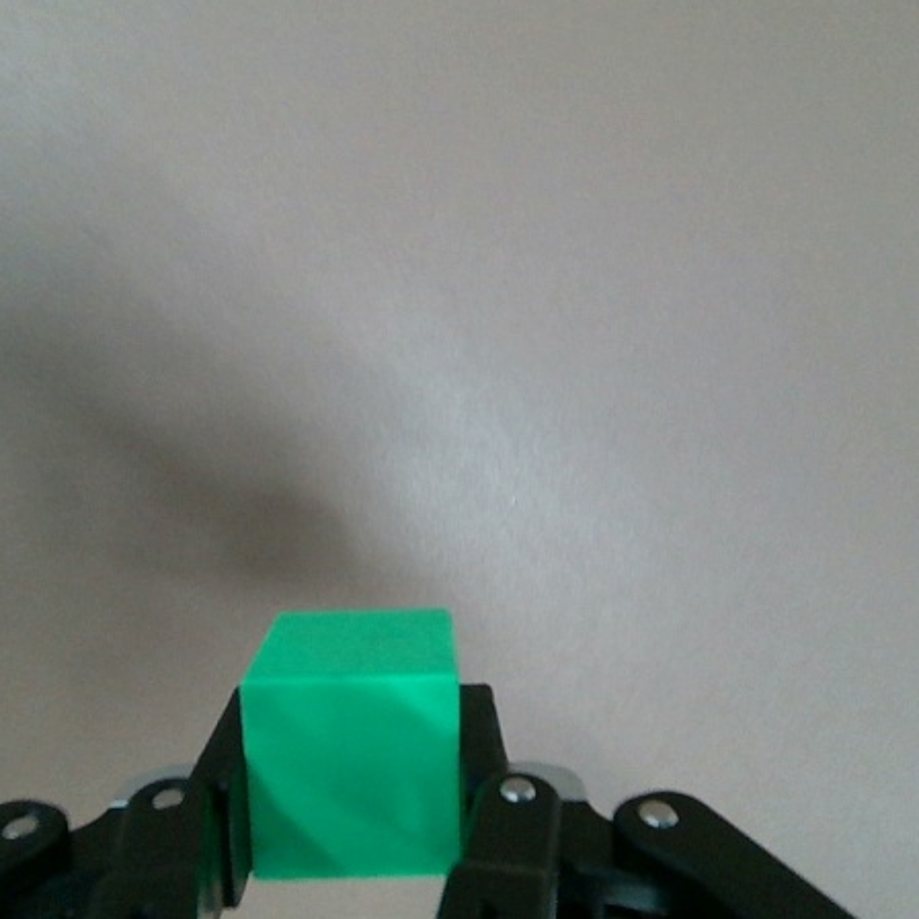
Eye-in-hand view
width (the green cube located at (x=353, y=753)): 4 cm
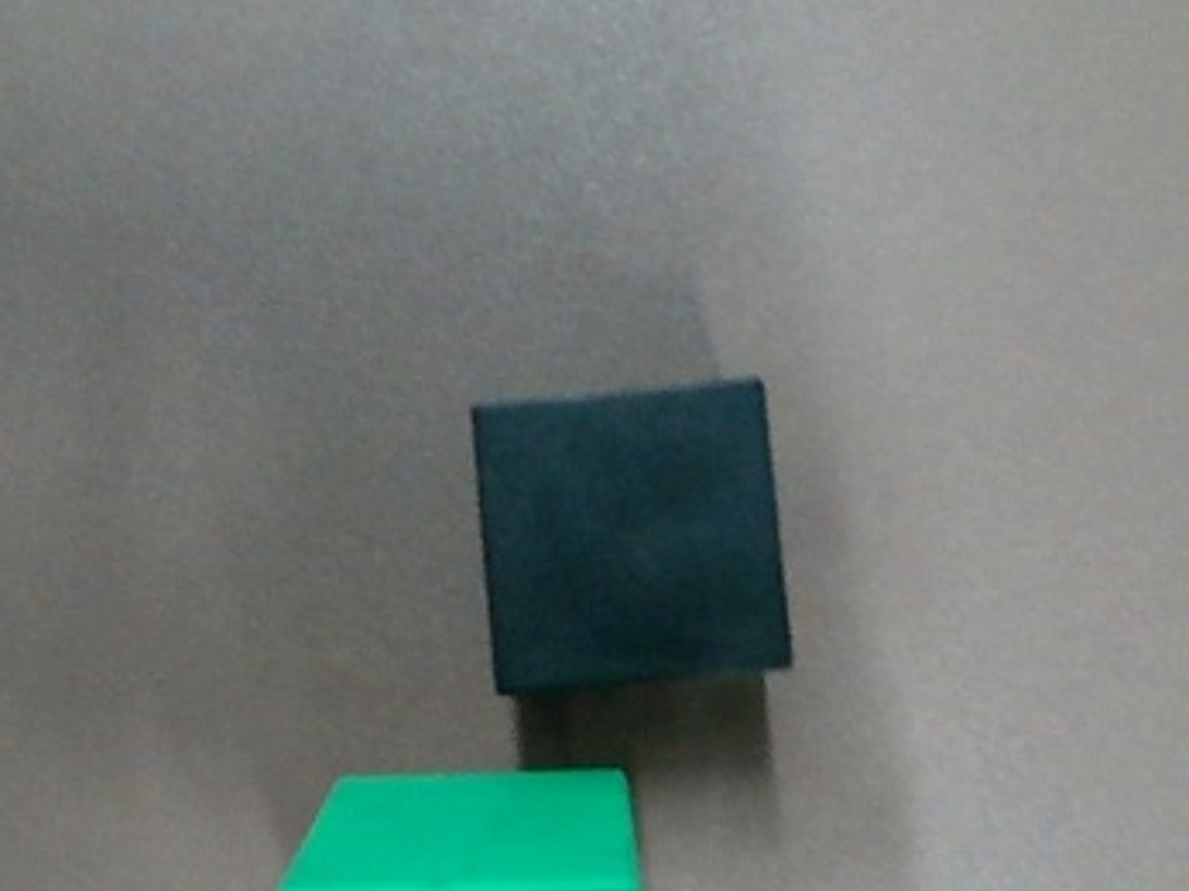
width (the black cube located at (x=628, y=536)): 3 cm
